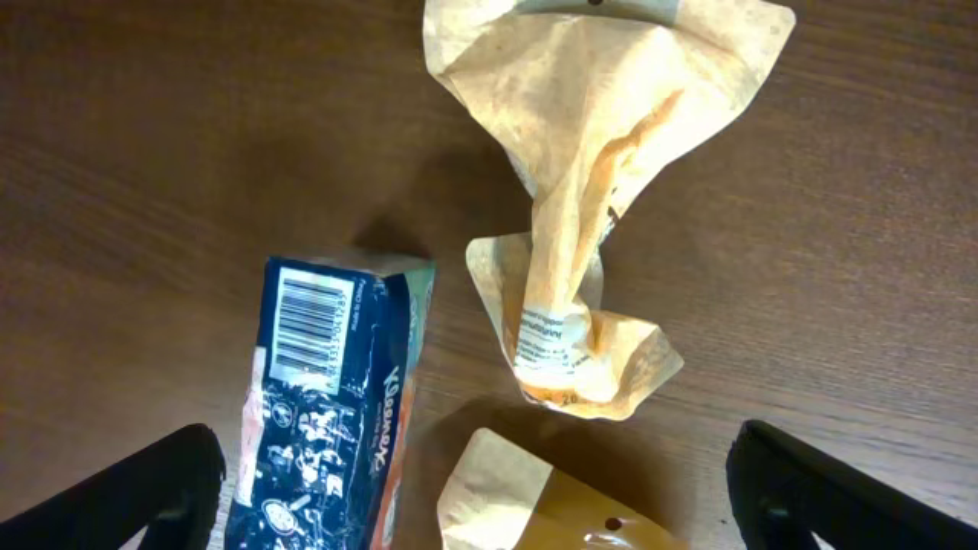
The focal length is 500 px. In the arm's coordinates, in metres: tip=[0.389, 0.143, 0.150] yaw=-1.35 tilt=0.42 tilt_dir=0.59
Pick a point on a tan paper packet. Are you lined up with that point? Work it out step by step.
Tan paper packet: at (602, 84)
Where the gripper would land: (526, 350)
Gap right in the picture ≈ 0.027 m
Gap up in the picture ≈ 0.101 m
Picture right, in the arm's axes = (cos(yaw), sin(yaw)) = (cos(-1.35), sin(-1.35)) = (0.219, -0.976)
Picture up, in the arm's axes = (-sin(yaw), cos(yaw)) = (0.976, 0.219)
Move = gap right × picture right + gap up × picture up = 0.027 × (0.219, -0.976) + 0.101 × (0.976, 0.219) = (0.104, -0.004) m
Goal = tip + move = (0.389, 0.143) + (0.104, -0.004) = (0.493, 0.139) m
Length of the move = √(0.104² + (-0.004)²) = 0.104 m
Lined up (within 0.02 m)? 0.104 ≥ 0.02, so no
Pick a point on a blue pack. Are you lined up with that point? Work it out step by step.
Blue pack: at (344, 315)
Where the gripper would land: (526, 350)
Gap right in the picture ≈ -0.069 m
Gap up in the picture ≈ 0.012 m
Picture right, in the arm's axes = (cos(yaw), sin(yaw)) = (cos(-1.35), sin(-1.35)) = (0.219, -0.976)
Picture up, in the arm's axes = (-sin(yaw), cos(yaw)) = (0.976, 0.219)
Move = gap right × picture right + gap up × picture up = -0.069 × (0.219, -0.976) + 0.012 × (0.976, 0.219) = (-0.003, 0.070) m
Goal = tip + move = (0.389, 0.143) + (-0.003, 0.070) = (0.386, 0.213) m
Length of the move = √((-0.003)² + 0.070²) = 0.070 m
Lined up (within 0.02 m)? 0.070 ≥ 0.02, so no
